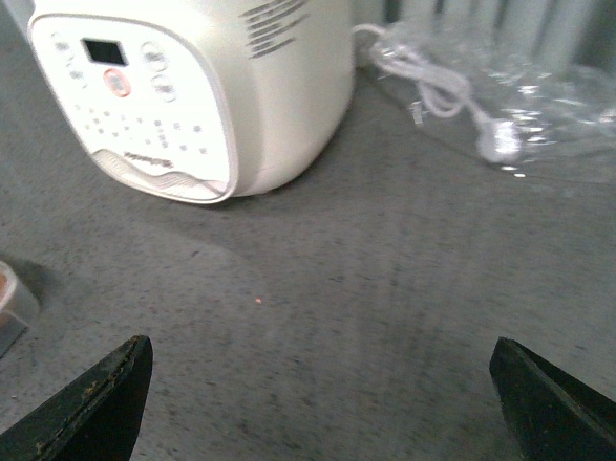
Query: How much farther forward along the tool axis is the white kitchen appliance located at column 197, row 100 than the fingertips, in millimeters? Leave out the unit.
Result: 186
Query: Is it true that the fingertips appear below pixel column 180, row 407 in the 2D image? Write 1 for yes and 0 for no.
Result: 0
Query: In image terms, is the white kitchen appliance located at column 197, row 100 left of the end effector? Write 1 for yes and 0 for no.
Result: 1
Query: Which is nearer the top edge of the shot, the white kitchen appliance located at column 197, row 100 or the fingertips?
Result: the white kitchen appliance located at column 197, row 100
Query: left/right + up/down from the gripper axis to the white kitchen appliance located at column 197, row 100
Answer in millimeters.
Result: 58 left, then 26 up
